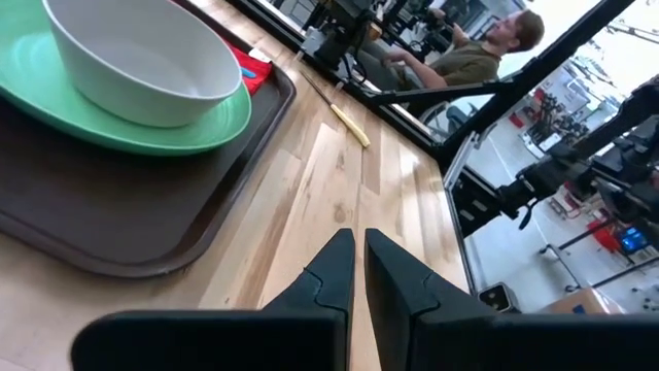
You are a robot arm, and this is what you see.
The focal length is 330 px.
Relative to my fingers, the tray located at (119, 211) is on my left.
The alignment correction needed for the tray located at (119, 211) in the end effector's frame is 177 mm to the left and 51 mm down.
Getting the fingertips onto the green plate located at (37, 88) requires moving 255 mm to the left, 40 mm up and 189 mm forward.
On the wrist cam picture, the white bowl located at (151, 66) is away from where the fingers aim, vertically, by 57 mm up.
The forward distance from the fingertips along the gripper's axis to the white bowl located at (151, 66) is 300 mm.
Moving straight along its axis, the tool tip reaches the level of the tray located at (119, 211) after 141 mm.
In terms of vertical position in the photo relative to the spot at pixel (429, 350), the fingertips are further up.
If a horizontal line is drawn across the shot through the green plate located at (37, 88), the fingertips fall below it.
